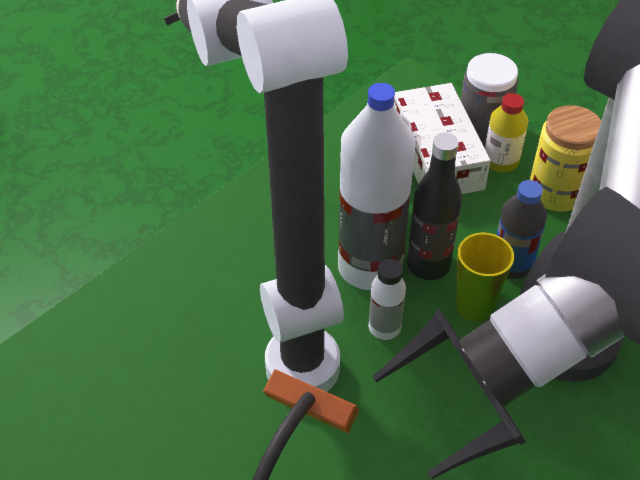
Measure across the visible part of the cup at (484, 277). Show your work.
Physical size: about 6.0 cm
Edges: (457, 276), (506, 278)
Size in the image = sqrt((506 - 457)^2 + (278 - 276)^2) = 49 px
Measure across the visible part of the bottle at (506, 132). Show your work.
Physical size: about 5.2 cm
Edges: (488, 128), (524, 136)
Size in the image = sqrt((524 - 488)^2 + (136 - 128)^2) = 37 px
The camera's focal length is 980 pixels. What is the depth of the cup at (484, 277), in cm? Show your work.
Depth = focal length * physical size / size in the image = 980 * 6.0 / 49 = 120.0 cm
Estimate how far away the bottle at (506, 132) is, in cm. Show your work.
Depth = focal length * physical size / size in the image = 980 * 5.2 / 37 = 137.7 cm
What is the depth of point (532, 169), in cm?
139.3
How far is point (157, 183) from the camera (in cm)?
261.4
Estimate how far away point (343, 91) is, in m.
2.850
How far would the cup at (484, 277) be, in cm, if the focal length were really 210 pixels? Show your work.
Depth = focal length * physical size / size in the image = 210 * 6.0 / 49 = 25.7 cm
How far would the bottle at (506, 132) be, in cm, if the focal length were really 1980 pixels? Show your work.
Depth = focal length * physical size / size in the image = 1980 * 5.2 / 37 = 278.3 cm
